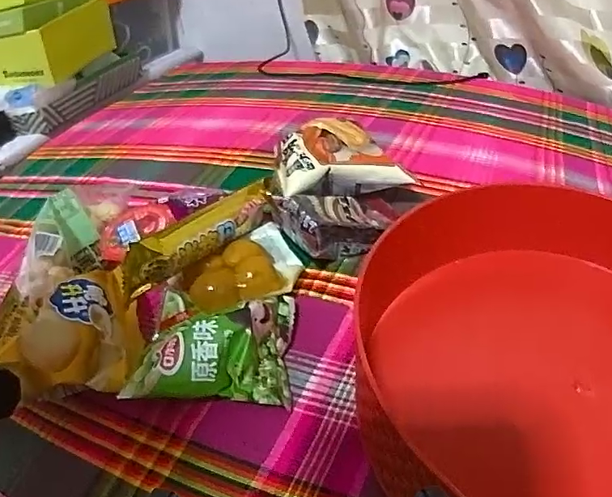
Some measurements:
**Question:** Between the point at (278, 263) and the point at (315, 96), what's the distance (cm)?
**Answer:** 34.0 cm.

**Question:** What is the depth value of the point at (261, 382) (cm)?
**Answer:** 21.5 cm.

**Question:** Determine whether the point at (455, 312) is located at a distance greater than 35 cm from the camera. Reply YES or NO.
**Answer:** NO.

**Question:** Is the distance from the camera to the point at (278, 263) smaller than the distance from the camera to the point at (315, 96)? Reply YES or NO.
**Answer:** YES.

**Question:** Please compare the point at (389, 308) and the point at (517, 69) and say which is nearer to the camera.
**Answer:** The point at (389, 308).

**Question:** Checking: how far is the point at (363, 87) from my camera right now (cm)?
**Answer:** 58.9 cm.

